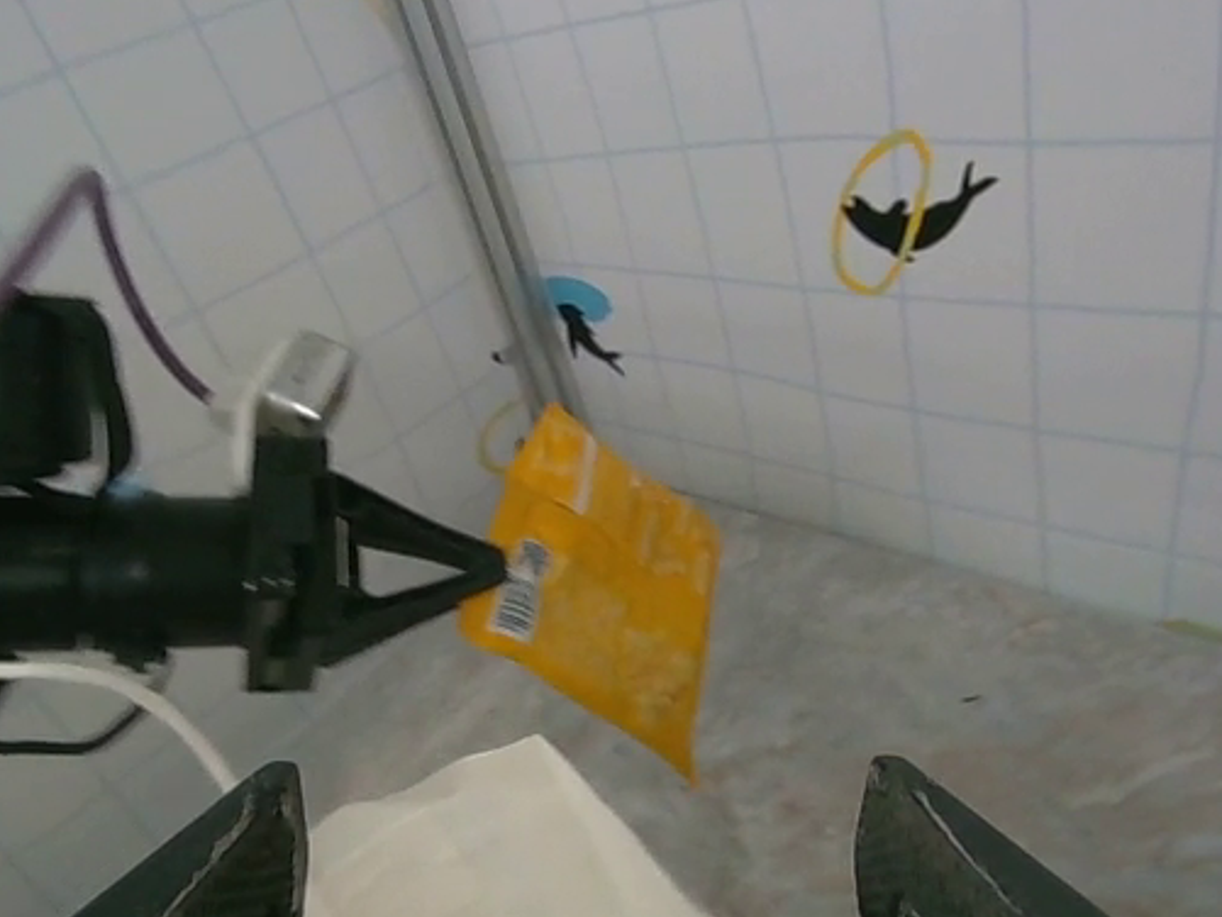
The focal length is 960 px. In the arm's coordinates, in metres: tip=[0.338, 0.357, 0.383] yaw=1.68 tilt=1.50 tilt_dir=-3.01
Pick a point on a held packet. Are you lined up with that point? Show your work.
Held packet: pixel (603, 584)
Going straight down, the gripper lands: below the picture
Error right in the picture ≈ -0.044 m
Error up in the picture ≈ 0.272 m
Picture right, in the arm's axes = (cos(yaw), sin(yaw)) = (cos(1.68), sin(1.68)) = (-0.109, 0.994)
Picture up, in the arm's axes = (-sin(yaw), cos(yaw)) = (-0.994, -0.109)
Move = error right × picture right + error up × picture up = -0.044 × (-0.109, 0.994) + 0.272 × (-0.994, -0.109) = (-0.266, -0.073) m
New position = tip + move = (0.338, 0.357) + (-0.266, -0.073) = (0.072, 0.284) m
Length of the move = √((-0.266)² + (-0.073)²) = 0.276 m
Lined up (within 0.02 m)? 0.276 ≥ 0.02, so no
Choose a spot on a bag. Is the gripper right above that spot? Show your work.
Bag: pixel (506, 913)
Going straight down, the gripper lands: below the picture
Error right in the picture ≈ -0.075 m
Error up in the picture ≈ 0.111 m
Picture right, in the arm's axes = (cos(yaw), sin(yaw)) = (cos(1.68), sin(1.68)) = (-0.109, 0.994)
Picture up, in the arm's axes = (-sin(yaw), cos(yaw)) = (-0.994, -0.109)
Move = error right × picture right + error up × picture up = -0.075 × (-0.109, 0.994) + 0.111 × (-0.994, -0.109) = (-0.102, -0.087) m
New position = tip + move = (0.338, 0.357) + (-0.102, -0.087) = (0.236, 0.270) m
Length of the move = √((-0.102)² + (-0.087)²) = 0.134 m
Lined up (within 0.02 m)? 0.134 ≥ 0.02, so no
